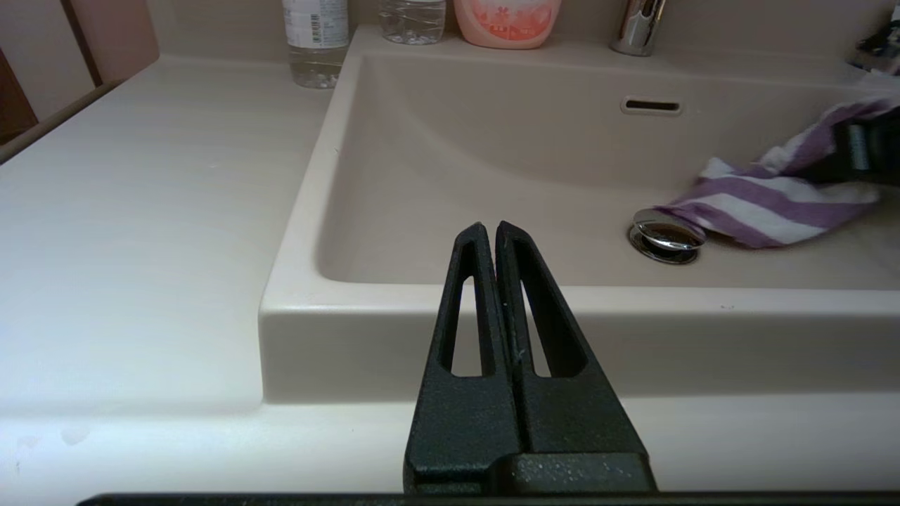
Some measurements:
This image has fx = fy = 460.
* **true width of the drain plug (centimeters):** 6
* **the drain plug distance from lens (centimeters):** 41
* **sensor-to-towel distance (centimeters):** 40
